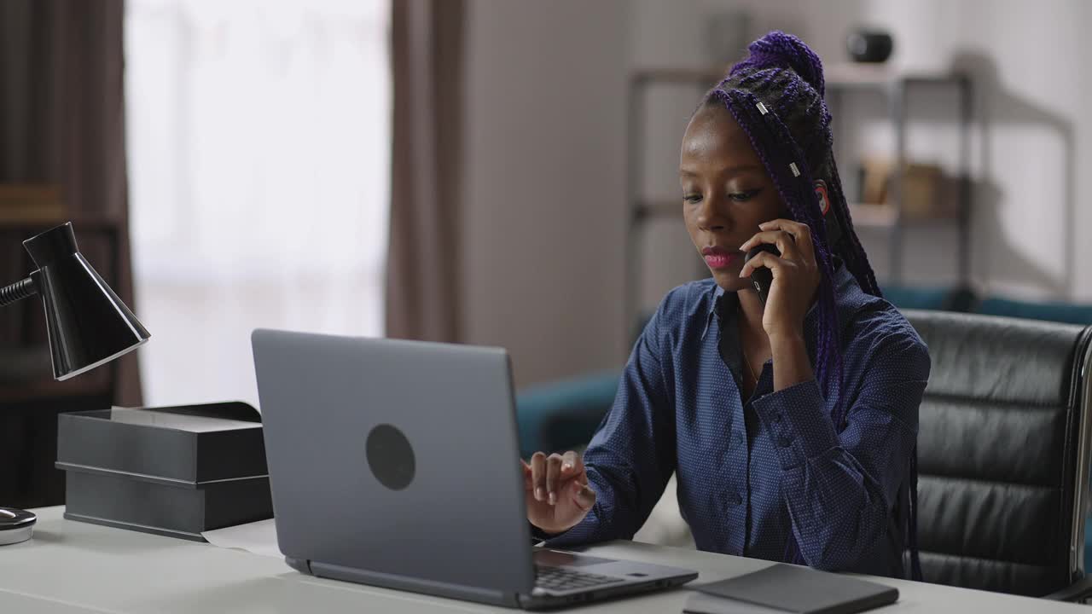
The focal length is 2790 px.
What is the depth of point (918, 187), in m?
7.50
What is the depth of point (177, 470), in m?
3.30
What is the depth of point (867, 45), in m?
7.45
